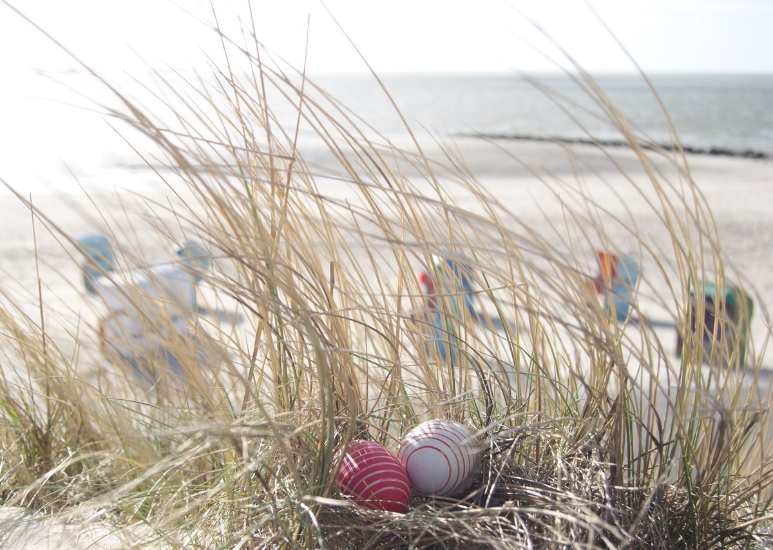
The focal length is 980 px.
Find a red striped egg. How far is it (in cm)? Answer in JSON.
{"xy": [373, 477], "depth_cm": 61.7}
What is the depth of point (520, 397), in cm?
67.2
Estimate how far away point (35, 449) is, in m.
0.769
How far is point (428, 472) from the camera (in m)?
0.643
